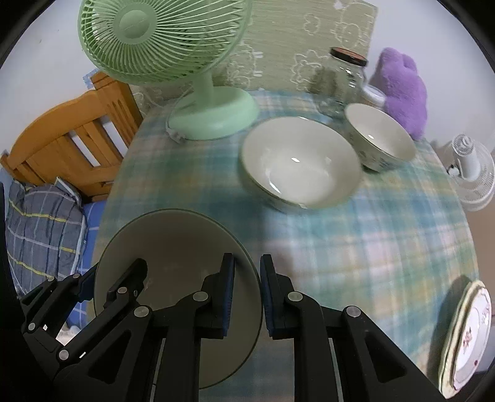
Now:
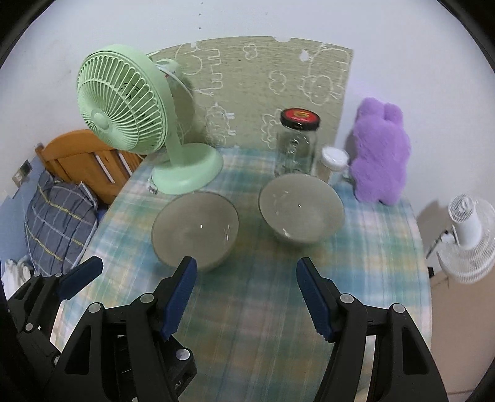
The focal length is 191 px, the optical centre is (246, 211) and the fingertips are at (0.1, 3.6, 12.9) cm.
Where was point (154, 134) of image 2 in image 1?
[225, 33]
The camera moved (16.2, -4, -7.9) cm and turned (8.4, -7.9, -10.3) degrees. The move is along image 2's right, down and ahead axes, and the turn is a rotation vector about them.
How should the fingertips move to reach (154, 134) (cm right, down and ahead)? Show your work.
In image 1: (225, 33)
Lens distortion: too large to triangulate
Estimated depth ~ 24.6 cm
Right of the camera ~ -13.7 cm
Down from the camera ~ -11.6 cm
From the fingertips = (right, down, depth) - fingertips = (-13.7, -11.6, 24.6) - (0.1, 3.6, 12.9) = (-13.8, -15.2, 11.7) cm
Is that point where the fingertips would close? no
